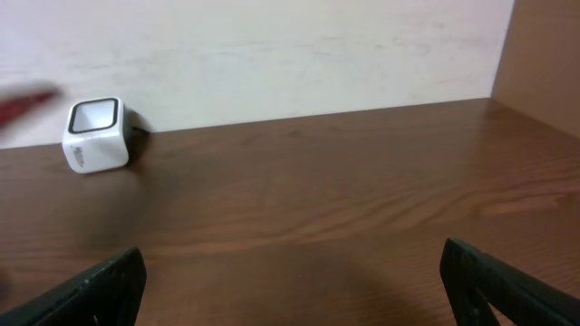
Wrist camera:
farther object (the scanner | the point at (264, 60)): the point at (264, 60)
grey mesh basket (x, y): not in this picture
